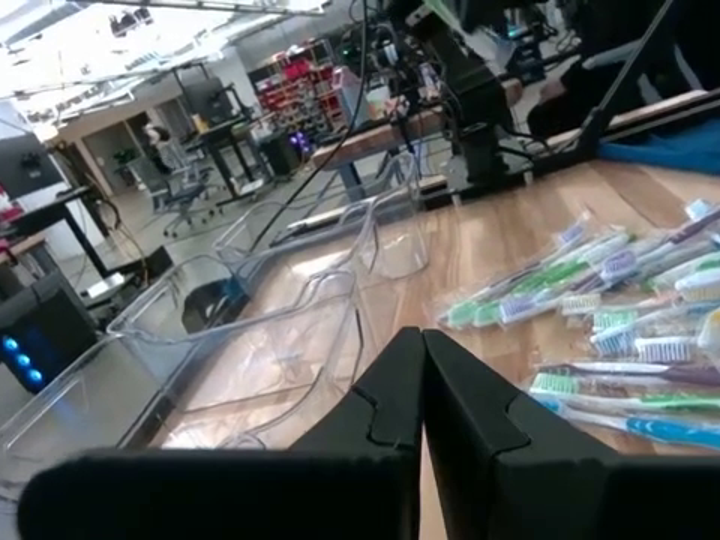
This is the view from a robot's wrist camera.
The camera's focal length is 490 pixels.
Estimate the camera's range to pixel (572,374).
approximately 0.321m
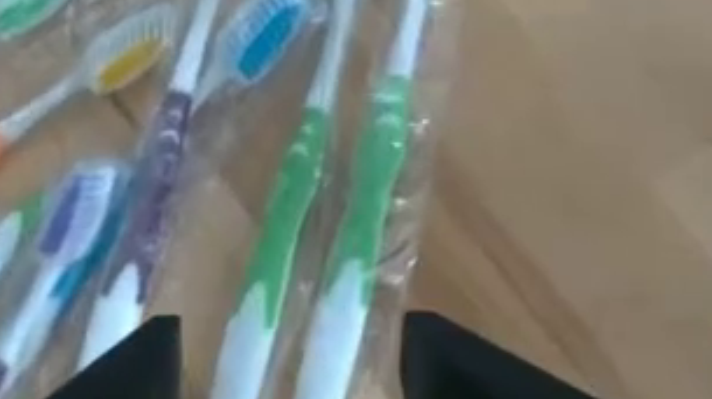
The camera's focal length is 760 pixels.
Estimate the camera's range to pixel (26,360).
approximately 0.207m
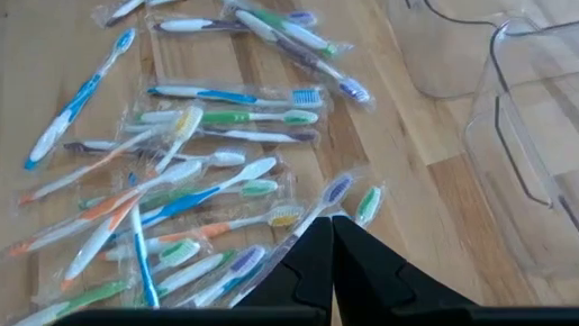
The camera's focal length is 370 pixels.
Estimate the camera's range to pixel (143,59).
approximately 0.402m
